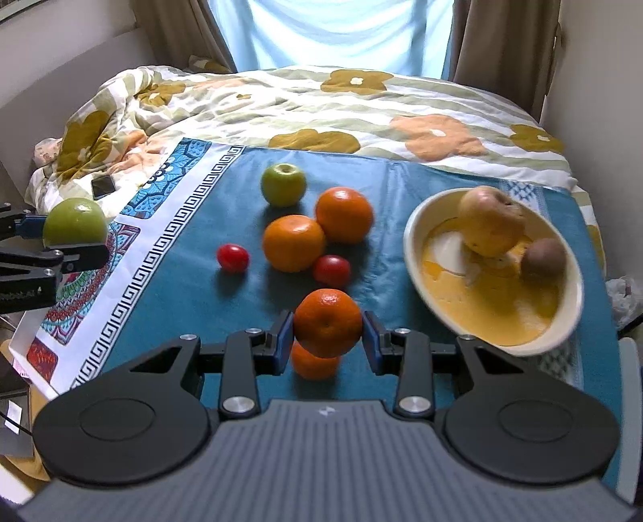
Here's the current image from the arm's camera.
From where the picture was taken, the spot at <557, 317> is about 22.2 cm away.
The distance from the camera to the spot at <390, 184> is 36.9 cm.
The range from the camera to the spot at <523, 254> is 26.0 cm.
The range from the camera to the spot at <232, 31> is 130.5 cm.
